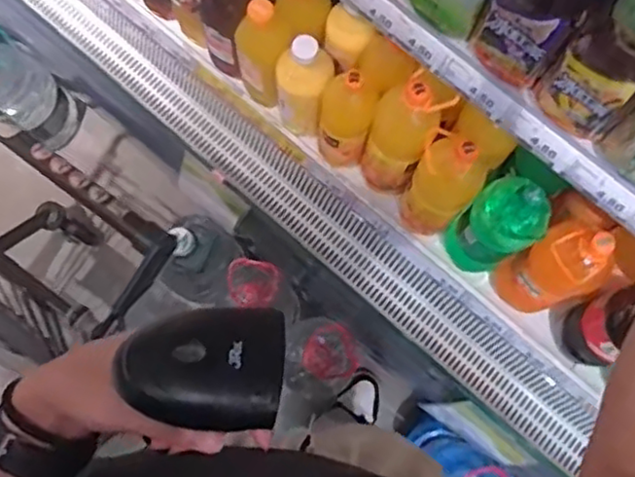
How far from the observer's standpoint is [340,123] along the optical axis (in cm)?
103.0

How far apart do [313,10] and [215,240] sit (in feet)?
1.472

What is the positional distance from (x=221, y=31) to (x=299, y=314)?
60.6cm

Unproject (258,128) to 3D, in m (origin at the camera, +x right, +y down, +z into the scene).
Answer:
(-0.111, -0.206, 1.253)

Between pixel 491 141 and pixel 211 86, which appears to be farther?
pixel 211 86

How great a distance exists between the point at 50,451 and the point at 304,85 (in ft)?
2.370

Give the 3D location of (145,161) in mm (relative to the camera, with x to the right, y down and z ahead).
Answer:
(-407, -183, 1591)

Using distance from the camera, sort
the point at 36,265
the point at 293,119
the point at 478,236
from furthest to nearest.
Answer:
1. the point at 36,265
2. the point at 293,119
3. the point at 478,236

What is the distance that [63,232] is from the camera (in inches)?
58.13

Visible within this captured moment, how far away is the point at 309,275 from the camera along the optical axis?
4.607 ft

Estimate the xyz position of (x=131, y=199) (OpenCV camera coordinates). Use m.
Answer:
(-0.443, -0.094, 1.604)

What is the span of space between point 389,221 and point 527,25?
20.37 inches

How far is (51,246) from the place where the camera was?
1.478 m

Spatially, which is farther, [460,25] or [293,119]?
[293,119]

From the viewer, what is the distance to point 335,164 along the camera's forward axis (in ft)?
3.811

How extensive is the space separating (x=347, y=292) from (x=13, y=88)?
0.869 metres

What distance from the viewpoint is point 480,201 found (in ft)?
3.138

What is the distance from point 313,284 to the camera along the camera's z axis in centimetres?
140.6

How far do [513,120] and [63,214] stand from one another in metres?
1.023

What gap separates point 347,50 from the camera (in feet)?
3.453

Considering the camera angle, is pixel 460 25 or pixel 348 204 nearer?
pixel 460 25

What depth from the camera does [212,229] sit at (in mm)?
1246

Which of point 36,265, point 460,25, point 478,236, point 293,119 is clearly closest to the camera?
point 460,25
